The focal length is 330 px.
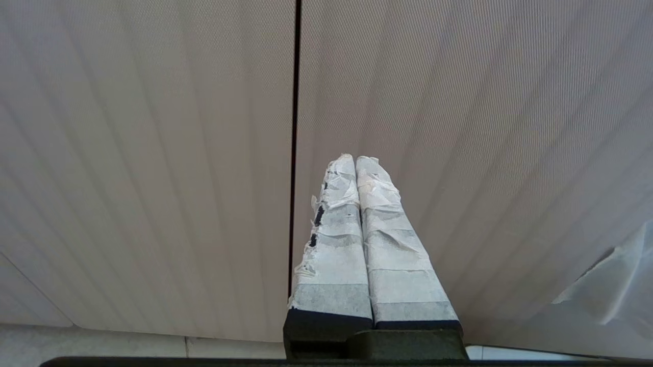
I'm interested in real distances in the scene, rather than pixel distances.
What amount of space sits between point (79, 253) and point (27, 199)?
0.131 metres

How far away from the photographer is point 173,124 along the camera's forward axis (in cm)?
44.9

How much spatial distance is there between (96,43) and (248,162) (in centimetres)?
22.8

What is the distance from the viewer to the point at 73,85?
0.417 m

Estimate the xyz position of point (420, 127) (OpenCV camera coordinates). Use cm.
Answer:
(12.7, -8.3, 45.2)

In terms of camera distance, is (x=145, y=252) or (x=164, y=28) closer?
(x=164, y=28)

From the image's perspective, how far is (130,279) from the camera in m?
0.657

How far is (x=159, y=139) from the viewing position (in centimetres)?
46.3

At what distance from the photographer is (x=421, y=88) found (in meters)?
0.420

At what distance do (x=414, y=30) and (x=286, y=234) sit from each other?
14.49 inches

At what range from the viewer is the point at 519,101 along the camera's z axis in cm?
42.9

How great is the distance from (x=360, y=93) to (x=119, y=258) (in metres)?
0.538

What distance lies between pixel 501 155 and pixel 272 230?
0.376 metres

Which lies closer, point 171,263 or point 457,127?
point 457,127

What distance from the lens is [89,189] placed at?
0.521m

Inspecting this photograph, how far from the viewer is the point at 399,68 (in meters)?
0.404

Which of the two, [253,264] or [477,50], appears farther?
[253,264]

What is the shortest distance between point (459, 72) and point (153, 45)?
0.369 meters

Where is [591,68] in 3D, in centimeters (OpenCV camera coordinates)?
(32.4, -14.8, 40.3)

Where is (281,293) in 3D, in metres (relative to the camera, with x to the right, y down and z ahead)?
(-0.093, 0.215, 0.676)

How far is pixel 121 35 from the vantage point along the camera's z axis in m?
0.381
